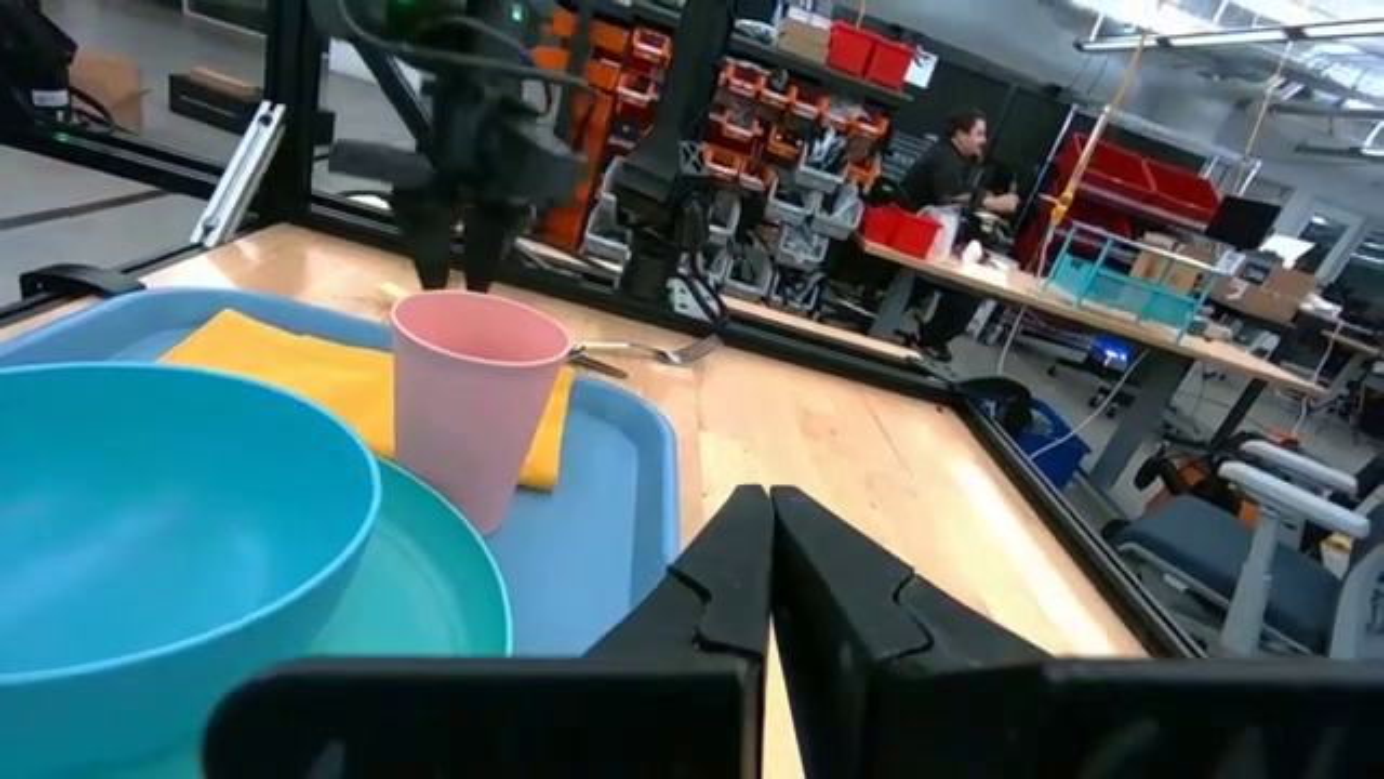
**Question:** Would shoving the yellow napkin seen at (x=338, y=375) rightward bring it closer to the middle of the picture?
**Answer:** yes

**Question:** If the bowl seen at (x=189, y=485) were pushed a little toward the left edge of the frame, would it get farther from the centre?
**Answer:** yes

